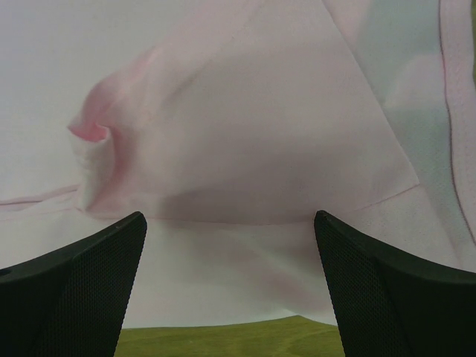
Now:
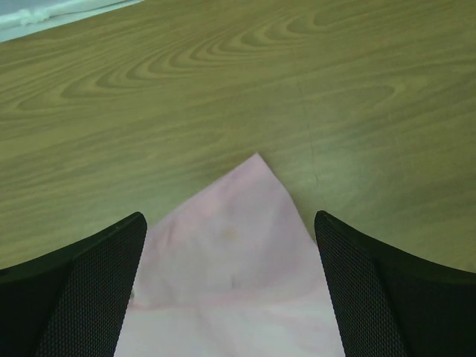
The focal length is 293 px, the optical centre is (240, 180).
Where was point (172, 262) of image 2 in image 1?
[131, 35]
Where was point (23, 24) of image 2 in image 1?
out of view
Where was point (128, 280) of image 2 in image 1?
on the gripper
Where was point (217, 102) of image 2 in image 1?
out of view
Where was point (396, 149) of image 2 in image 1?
out of view
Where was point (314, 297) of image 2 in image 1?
[363, 106]
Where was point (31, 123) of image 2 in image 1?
out of view
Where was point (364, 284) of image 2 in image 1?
on the gripper
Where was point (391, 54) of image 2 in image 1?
out of view
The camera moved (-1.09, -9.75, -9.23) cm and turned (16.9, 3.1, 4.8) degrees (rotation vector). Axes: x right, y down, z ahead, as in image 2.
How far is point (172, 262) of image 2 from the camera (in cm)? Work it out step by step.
In image 1: (131, 35)
Lens distortion: small
With the camera's turn undone = (131, 35) rotated by (-16.9, -3.1, -4.8) degrees = (116, 139)
Shift in y = 139 - 262 = -123 px
Pixels from centre = 139 - 180 = -41 px
Depth = (focal length * move down - pixels from centre * move ahead) / shift = (293 * (-9.75) - (-41) * (-9.23)) / (-123) = (-2856.75 - 378.43) / (-123) = -3235.18 / (-123) = 26.3 cm
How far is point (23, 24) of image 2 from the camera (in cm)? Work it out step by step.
In image 1: out of view, so can't triangulate
Depth: about 27.5 cm
